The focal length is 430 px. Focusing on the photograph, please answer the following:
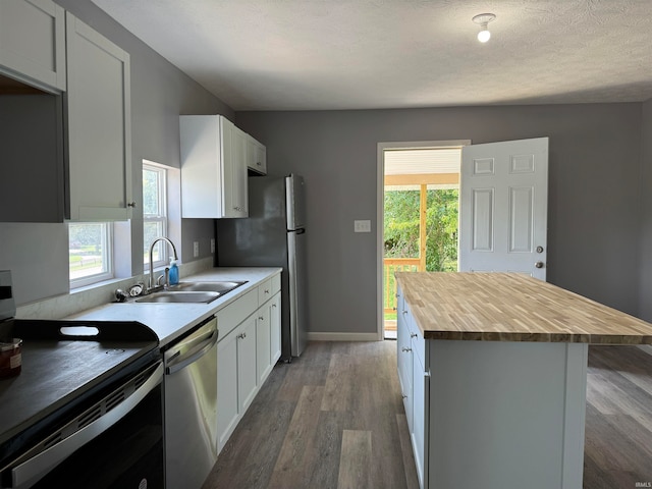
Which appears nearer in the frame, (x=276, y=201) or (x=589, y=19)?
(x=589, y=19)

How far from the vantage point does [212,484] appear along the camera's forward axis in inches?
81.3

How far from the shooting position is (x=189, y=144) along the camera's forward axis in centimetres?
316

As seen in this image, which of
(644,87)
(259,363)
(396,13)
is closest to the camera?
(396,13)

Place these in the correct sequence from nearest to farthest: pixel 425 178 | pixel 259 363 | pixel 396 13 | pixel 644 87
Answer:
pixel 396 13 → pixel 259 363 → pixel 644 87 → pixel 425 178

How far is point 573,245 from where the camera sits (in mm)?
4223

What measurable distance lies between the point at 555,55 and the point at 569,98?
1.26 meters

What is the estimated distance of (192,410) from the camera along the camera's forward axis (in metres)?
1.80

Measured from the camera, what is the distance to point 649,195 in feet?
13.1

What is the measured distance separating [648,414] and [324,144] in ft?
11.2

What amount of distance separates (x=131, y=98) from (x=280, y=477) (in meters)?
2.24

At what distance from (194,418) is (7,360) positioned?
0.84 meters

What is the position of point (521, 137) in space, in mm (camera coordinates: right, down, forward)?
(1929, -1063, 4230)

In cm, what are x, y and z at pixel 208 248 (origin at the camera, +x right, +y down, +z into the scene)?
(-102, 3, 371)

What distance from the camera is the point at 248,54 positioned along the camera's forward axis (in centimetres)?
287

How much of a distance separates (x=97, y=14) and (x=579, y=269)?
4448 mm

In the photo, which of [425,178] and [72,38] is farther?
[425,178]

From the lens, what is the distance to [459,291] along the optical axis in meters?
2.42

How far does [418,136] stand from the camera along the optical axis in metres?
4.34

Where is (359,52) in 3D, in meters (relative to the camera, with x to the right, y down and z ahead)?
(0.22, -1.28, 2.85)

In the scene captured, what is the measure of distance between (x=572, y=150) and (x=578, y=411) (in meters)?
3.36

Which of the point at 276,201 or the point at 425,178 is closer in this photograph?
the point at 276,201

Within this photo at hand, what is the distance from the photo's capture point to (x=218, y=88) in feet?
11.9
